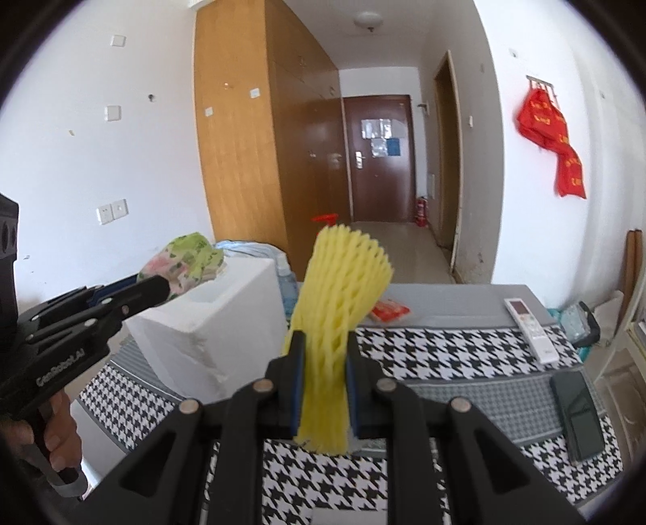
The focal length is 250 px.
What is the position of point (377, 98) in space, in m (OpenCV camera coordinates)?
(0.806, -2.653, 2.965)

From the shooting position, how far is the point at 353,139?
3.361m

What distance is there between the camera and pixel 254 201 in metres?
1.486

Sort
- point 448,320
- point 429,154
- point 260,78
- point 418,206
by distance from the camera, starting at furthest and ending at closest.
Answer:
point 418,206, point 429,154, point 260,78, point 448,320

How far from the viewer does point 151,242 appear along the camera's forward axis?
1.135 meters

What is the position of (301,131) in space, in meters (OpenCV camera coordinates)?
(-0.169, -1.107, 1.678)

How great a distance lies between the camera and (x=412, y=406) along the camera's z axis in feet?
0.210

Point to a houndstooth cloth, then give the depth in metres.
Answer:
[464,351], 0.344 metres

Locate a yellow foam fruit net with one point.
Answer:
(338, 299)

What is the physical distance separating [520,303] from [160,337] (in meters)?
0.620

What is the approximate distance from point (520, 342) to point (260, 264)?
46.0 centimetres

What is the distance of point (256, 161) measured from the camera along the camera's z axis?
1358mm

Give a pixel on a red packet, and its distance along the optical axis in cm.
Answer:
[389,312], 43.2 cm

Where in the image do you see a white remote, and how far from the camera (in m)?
(530,328), 0.323 m

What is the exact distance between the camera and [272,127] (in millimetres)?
1239

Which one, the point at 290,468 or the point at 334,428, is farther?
the point at 290,468

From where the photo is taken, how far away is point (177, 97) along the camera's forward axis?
3.530 ft

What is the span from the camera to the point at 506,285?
1.621ft

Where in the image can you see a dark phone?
(577,416)

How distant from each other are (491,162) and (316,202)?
145.5 centimetres

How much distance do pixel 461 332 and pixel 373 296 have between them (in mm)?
355

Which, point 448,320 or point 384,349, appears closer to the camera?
point 384,349
